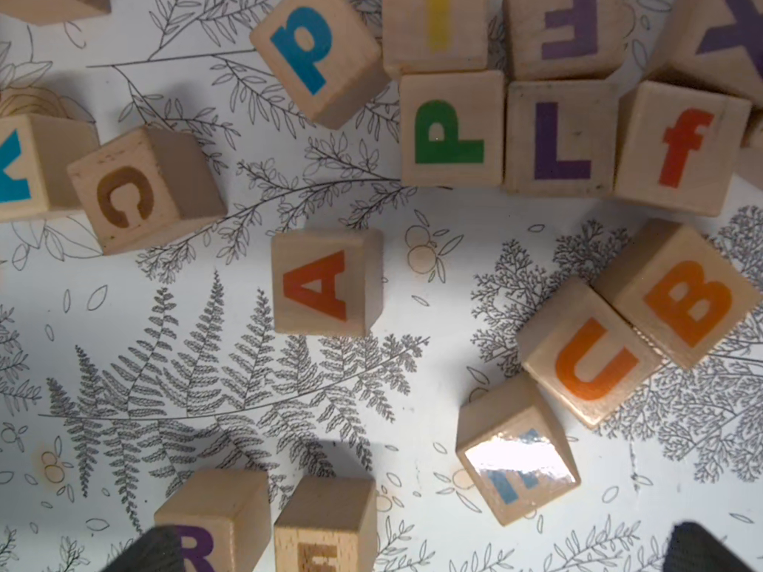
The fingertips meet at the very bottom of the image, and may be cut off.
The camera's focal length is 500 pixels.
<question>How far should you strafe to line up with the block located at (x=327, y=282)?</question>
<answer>I'd say 29 mm left.</answer>
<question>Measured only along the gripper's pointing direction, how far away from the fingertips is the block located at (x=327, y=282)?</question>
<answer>Still 72 mm.</answer>
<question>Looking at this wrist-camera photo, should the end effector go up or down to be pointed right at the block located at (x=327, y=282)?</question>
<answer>Up, toward the block located at (x=327, y=282).</answer>
